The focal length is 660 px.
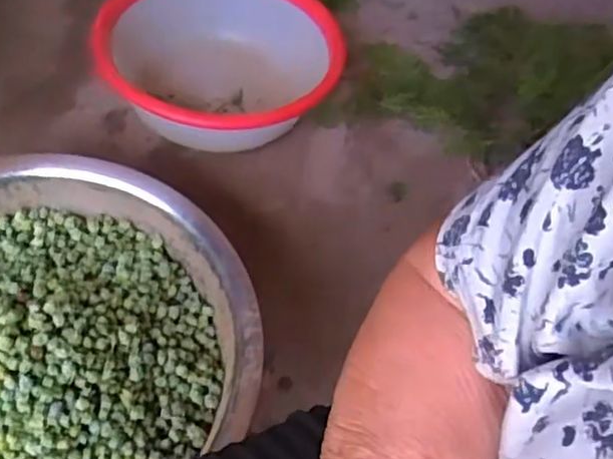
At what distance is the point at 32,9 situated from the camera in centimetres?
103.9

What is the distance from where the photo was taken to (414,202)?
953 mm

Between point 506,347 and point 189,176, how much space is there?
73.0cm

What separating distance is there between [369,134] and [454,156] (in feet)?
0.430

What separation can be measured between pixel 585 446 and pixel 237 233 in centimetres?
72.1

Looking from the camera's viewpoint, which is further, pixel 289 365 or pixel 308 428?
pixel 289 365

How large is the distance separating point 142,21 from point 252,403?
638 mm

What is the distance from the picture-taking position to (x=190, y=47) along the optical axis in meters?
1.038

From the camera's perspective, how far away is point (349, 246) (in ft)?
3.080

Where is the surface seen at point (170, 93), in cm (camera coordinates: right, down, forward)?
(-21.6, -21.4, 100.5)

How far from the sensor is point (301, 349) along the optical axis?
0.829 metres

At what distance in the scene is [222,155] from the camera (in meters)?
0.963

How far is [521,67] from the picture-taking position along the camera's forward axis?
3.674ft

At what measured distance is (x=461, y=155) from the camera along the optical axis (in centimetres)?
102.9

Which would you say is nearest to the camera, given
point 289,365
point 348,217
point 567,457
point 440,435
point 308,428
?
point 567,457

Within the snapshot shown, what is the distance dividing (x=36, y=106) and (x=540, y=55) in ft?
2.651

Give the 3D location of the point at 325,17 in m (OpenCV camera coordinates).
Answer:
(0.026, -0.333, 1.034)

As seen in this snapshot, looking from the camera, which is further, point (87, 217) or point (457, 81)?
point (457, 81)

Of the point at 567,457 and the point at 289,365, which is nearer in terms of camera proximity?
the point at 567,457

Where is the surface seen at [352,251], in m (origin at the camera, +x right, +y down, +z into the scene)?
(0.060, 0.029, 0.935)

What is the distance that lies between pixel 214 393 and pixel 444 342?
0.422 meters

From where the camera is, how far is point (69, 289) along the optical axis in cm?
66.2

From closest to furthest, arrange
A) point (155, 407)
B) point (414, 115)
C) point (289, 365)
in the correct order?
point (155, 407)
point (289, 365)
point (414, 115)
